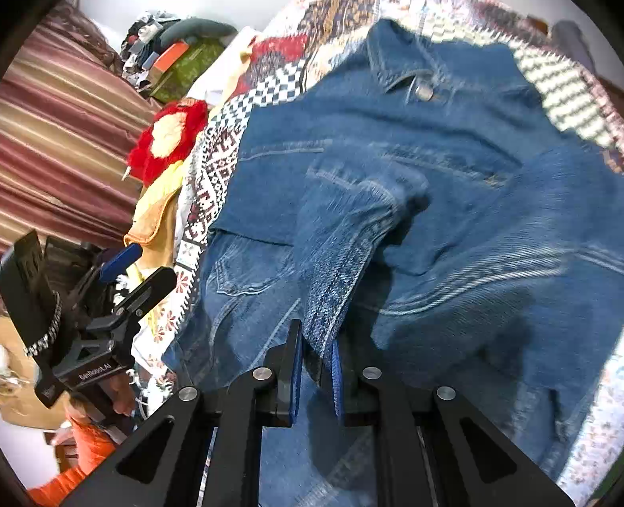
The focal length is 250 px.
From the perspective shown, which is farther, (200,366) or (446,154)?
(200,366)

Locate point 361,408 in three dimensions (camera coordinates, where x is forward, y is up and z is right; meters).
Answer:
(0.061, -0.046, 0.015)

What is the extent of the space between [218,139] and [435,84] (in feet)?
1.214

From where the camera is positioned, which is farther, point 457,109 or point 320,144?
point 320,144

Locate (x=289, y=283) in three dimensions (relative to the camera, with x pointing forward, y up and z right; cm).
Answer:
(20.4, -2.5, -1.9)

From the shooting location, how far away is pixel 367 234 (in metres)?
0.125

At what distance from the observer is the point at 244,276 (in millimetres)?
240

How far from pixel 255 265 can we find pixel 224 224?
9.9 centimetres

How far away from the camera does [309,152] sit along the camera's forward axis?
0.790 ft

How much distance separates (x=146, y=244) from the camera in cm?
36.4

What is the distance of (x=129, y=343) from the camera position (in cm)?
10.7

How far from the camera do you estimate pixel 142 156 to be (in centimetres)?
55.2

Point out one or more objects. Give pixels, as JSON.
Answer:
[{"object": "striped curtain", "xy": [55, 133]}]

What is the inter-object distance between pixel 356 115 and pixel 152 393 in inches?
26.45

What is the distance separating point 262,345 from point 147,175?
63.7 cm

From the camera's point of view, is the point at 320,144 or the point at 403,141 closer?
the point at 403,141

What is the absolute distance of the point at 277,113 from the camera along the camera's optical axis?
29.1 centimetres

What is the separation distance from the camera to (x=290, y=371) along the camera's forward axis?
2.99 inches
